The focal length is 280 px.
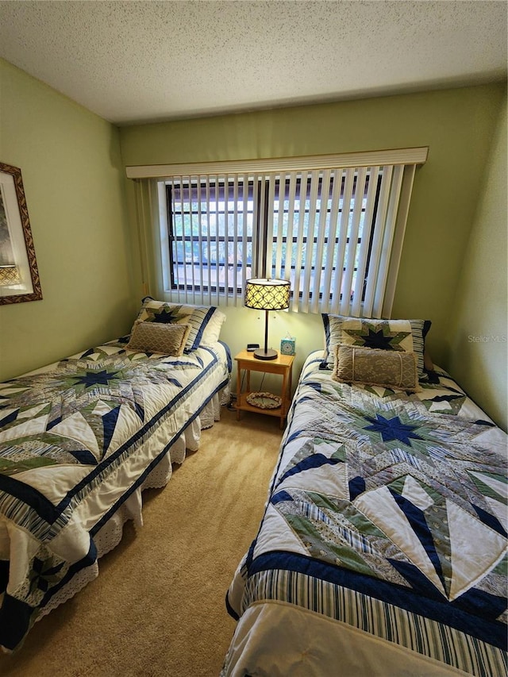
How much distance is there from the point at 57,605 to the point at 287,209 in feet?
8.77

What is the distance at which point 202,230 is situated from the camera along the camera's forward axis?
257 centimetres

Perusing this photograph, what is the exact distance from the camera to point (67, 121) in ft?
6.88

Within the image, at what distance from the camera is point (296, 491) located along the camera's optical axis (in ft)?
3.20

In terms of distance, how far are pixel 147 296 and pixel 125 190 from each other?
1018 millimetres

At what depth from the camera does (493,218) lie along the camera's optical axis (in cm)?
180

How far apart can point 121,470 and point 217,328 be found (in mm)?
1424

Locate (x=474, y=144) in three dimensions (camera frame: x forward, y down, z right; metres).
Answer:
(1.92, -1.32, 1.50)

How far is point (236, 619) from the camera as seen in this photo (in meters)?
0.85

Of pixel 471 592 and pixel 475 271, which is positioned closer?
pixel 471 592

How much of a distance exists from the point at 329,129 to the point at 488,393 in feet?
6.99

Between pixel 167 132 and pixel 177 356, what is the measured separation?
1.97 metres

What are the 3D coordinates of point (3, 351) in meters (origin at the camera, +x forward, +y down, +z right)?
(1.85, 0.08, -1.65)

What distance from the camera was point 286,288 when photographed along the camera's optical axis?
7.25 ft

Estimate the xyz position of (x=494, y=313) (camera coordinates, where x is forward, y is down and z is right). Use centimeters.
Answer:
(170, -15, 146)

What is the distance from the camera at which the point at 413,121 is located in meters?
1.97

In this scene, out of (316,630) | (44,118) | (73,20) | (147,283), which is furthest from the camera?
(147,283)

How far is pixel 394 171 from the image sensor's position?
2047mm

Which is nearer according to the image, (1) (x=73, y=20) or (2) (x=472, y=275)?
(1) (x=73, y=20)

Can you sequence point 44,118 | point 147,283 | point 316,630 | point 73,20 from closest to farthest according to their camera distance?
point 316,630, point 73,20, point 44,118, point 147,283

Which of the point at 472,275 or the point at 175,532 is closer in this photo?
the point at 175,532

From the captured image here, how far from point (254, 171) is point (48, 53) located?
1.39m

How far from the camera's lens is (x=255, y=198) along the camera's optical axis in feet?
7.76
